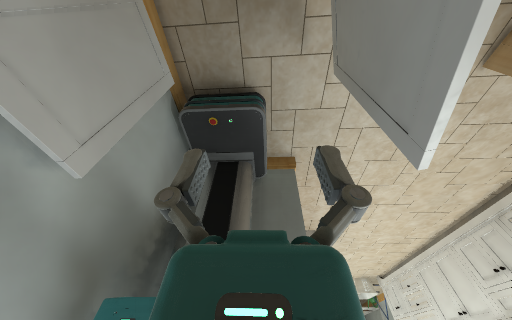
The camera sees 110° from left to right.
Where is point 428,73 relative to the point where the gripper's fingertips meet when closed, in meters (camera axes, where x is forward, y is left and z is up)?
(0.189, -0.292, 0.145)

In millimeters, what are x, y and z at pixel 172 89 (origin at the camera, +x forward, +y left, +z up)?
(1037, 480, 405)

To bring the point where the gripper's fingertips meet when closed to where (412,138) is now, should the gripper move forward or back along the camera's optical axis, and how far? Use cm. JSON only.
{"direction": "forward", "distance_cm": 27.0}

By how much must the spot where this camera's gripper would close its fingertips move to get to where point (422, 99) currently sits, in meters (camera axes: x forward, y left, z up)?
(0.216, -0.307, 0.110)

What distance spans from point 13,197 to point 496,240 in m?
3.193

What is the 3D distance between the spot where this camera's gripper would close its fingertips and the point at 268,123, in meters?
1.217

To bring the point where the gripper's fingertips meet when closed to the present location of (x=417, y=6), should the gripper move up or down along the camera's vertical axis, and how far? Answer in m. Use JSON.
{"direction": "up", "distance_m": 0.256}

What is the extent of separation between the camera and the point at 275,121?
4.242 ft

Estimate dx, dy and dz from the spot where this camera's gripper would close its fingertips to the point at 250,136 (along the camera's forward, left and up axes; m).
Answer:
(0.940, 0.035, 0.135)

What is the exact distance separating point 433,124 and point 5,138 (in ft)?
2.763

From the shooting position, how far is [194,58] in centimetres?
103.1

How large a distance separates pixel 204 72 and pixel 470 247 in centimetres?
312.9

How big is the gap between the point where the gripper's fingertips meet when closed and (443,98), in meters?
0.357

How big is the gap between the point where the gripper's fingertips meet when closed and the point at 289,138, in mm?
1306

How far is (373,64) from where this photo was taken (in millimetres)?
489

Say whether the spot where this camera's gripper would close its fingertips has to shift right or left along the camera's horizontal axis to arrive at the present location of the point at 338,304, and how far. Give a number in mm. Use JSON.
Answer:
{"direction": "right", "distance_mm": 18}

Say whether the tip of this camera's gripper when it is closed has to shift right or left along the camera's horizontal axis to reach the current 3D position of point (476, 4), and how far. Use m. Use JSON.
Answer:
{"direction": "right", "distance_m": 0.261}

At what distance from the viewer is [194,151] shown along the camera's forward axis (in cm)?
11.3

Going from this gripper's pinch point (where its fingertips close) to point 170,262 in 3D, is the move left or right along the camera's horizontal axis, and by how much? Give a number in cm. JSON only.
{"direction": "left", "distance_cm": 3.0}

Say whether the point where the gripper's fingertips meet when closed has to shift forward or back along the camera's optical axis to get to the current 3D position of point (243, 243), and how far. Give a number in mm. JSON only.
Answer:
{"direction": "back", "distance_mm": 59}
